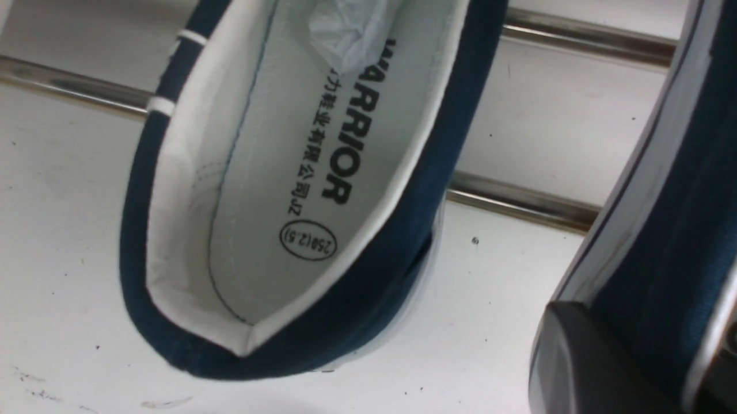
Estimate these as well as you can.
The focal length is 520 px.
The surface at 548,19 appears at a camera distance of 24 centimeters.
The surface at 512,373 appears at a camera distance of 22 centimeters.
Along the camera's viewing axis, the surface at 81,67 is 28 centimeters out.
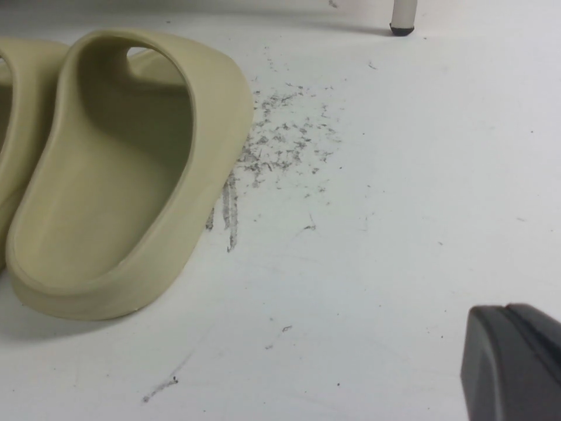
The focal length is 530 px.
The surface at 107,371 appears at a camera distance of 25 centimeters.
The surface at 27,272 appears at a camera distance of 25 centimeters.
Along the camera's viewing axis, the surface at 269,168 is 35 centimeters out.
